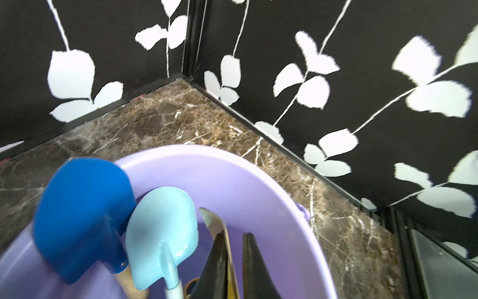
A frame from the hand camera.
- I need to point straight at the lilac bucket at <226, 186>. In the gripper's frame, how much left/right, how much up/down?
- Go 0.4 in left and 1.3 in down.
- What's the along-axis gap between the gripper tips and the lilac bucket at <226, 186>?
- Around 3.3 in to go.
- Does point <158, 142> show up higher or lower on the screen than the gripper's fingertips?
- Point <158, 142> is higher in the photo.
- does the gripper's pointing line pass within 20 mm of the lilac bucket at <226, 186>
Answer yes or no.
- No.
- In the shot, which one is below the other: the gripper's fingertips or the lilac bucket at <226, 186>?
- The gripper's fingertips appear below the lilac bucket at <226, 186> in the shot.
